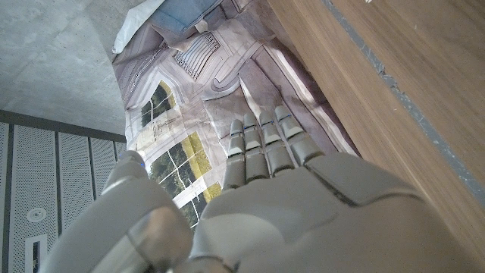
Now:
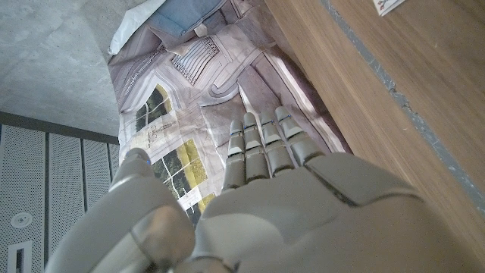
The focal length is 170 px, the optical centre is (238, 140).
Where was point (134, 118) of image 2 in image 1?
[140, 114]
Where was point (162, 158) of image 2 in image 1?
[168, 150]
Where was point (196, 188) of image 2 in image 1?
[201, 178]
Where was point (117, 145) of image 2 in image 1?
[123, 142]
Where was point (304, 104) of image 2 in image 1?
[303, 94]
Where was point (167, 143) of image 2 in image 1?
[173, 137]
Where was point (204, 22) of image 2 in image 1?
[204, 18]
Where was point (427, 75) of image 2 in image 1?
[410, 55]
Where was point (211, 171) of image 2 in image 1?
[214, 161]
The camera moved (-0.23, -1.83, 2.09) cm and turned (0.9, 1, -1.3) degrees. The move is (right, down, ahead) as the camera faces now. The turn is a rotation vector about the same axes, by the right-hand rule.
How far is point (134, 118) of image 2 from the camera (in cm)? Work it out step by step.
In image 1: (140, 114)
Lens distortion: small
With the camera's turn undone = (140, 114) rotated by (-0.9, -1, 1.3) degrees = (137, 114)
Disparity in y = 114 - 118 = -4 px, too small to triangulate
Depth ~ 77.7 cm
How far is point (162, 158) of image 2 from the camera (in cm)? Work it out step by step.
In image 1: (168, 150)
Lens distortion: small
With the camera's turn undone = (168, 150) rotated by (-0.9, -1, 1.3) degrees = (164, 151)
Disparity in y = 151 - 158 = -7 px, too small to triangulate
Depth ~ 60.0 cm
